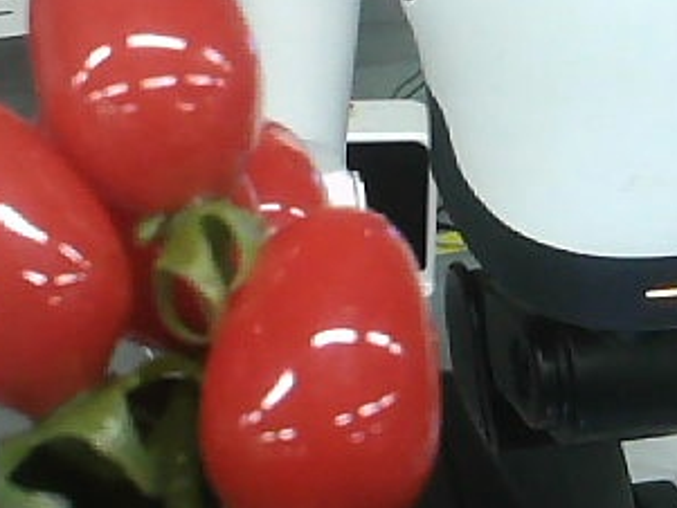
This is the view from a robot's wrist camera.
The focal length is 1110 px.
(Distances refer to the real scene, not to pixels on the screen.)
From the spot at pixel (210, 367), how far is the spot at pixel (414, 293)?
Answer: Roughly 18 millimeters in a straight line.
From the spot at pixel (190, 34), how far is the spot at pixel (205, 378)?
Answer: Roughly 28 millimeters in a straight line.
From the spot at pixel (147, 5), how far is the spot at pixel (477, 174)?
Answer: Roughly 616 millimeters in a straight line.
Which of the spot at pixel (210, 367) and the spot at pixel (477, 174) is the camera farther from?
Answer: The spot at pixel (477, 174) sits farther back.
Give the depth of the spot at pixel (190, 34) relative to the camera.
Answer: The spot at pixel (190, 34) sits about 89 millimeters away.
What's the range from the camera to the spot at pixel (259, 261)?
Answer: Maybe 90 millimeters.
